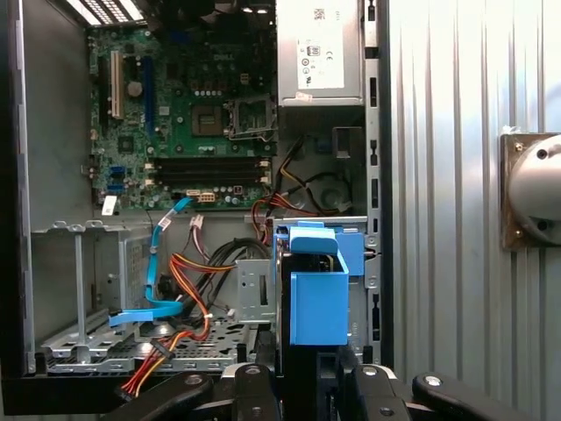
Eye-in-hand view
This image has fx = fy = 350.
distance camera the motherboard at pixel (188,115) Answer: Depth: 0.462 metres.
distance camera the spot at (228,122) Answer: Depth: 0.461 metres.
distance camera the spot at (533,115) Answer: Depth: 0.482 metres.
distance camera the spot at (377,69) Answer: Depth: 0.312 metres.
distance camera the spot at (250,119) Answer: Depth: 0.460 metres.
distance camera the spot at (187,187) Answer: Depth: 0.462 metres.
